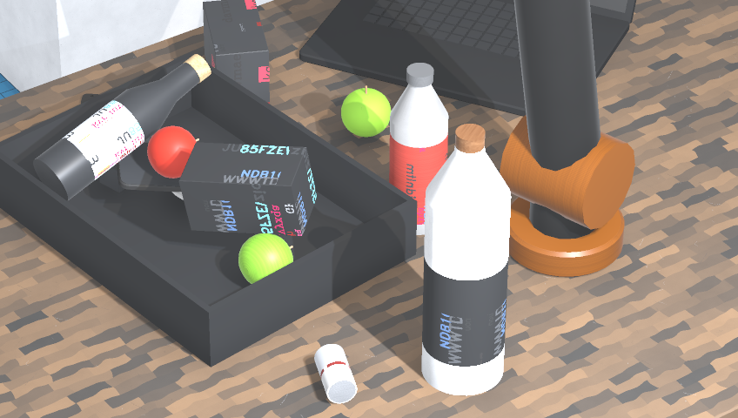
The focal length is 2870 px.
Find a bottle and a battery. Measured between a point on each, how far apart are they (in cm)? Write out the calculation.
Bottle: pixel (116, 130), depth ≈ 324.5 cm
Battery: pixel (335, 374), depth ≈ 302.7 cm
Offset across the image ≈ 36.3 cm
Depth offset = 324.5 − 302.7 = 21.8 cm
Total distance = √(offset across the image² + depth offset²) = √(36.3² + 21.8²) = 42.3 cm
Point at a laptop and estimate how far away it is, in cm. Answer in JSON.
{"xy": [448, 43], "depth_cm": 357.2}
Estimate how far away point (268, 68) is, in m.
3.453
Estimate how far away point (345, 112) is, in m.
3.406
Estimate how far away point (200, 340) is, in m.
3.079
